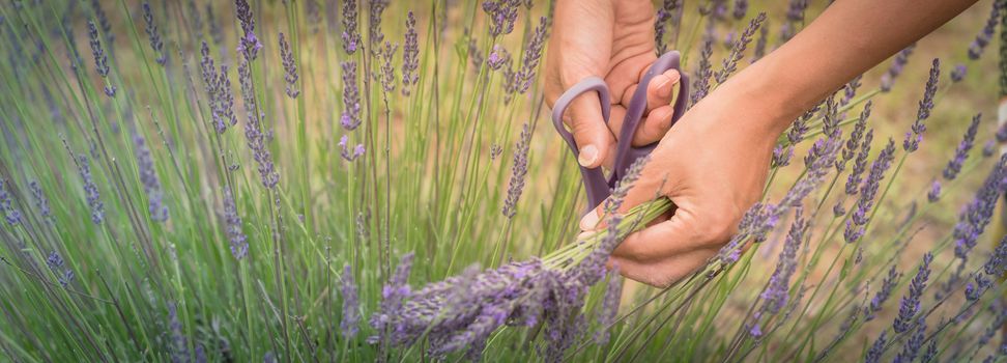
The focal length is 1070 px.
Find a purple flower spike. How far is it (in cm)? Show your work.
Pixel: (517, 172)
Endpoints: (508, 218), (527, 124)
Apparent span = sqrt((527 - 508)**2 + (218 - 124)**2) = 96 px
Real span ~ 5.2 cm
Distance = focal length * real span / apparent span = 1070 * 5.2 / 96 = 58.0 cm
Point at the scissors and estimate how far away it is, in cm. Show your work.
Pixel: (629, 123)
Endpoints: (581, 175), (672, 51)
Apparent span = sqrt((672 - 581)**2 + (175 - 51)**2) = 154 px
Real span ~ 8.9 cm
Distance = focal length * real span / apparent span = 1070 * 8.9 / 154 = 61.8 cm
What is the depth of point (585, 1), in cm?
65.3
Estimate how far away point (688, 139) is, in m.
0.555
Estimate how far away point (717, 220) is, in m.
0.550
